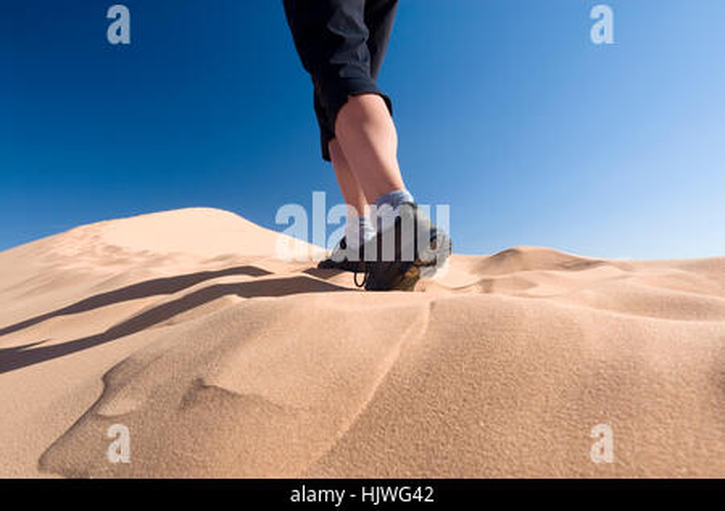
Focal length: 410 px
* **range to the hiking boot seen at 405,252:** 77.1 cm
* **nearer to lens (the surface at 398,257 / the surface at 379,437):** the surface at 379,437
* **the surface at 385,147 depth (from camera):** 80.1 cm
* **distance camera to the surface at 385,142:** 80.3 cm
